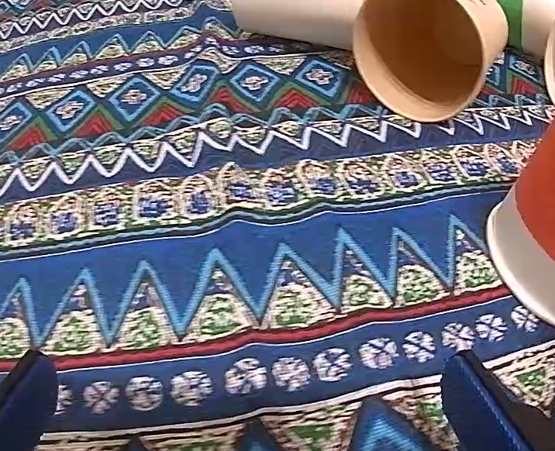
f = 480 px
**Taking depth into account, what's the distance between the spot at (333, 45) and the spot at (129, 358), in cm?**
About 20.9 cm.

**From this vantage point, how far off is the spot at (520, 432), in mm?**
About 76 mm.

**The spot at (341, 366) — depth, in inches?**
About 5.5 in.

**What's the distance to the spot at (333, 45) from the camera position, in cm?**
About 26.6 cm.

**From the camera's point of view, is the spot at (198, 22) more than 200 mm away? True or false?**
True.

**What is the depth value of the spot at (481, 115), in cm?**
About 23.4 cm.

